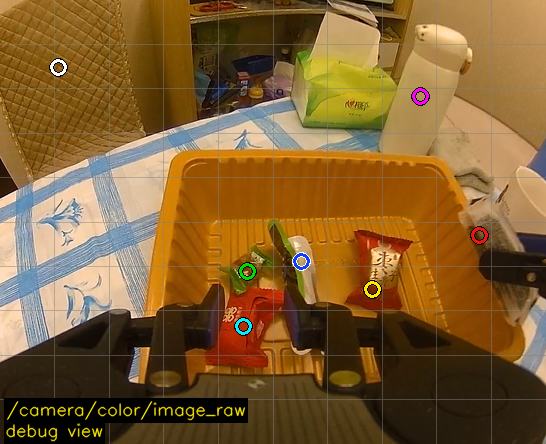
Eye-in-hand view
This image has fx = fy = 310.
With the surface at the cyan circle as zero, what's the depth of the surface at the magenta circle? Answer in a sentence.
Relative to the surface at the cyan circle, the surface at the magenta circle is further back by 9.8 centimetres.
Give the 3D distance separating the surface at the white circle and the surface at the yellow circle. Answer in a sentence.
The Euclidean distance from the surface at the white circle to the surface at the yellow circle measures 93.5 centimetres.
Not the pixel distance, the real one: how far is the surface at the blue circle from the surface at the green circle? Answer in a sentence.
The distance from the surface at the blue circle to the surface at the green circle is 4.5 centimetres.
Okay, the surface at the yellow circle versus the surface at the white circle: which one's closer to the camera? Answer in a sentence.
In this photo, of the surface at the yellow circle and the surface at the white circle, the one closer to the camera is the surface at the yellow circle.
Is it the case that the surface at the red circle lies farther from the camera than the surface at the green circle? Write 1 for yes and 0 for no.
0
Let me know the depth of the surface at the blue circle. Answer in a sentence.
The surface at the blue circle lies at roughly 25.6 centimetres from the camera.
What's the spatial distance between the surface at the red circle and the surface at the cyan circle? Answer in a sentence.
The actual distance between the surface at the red circle and the surface at the cyan circle is close to 16.8 centimetres.
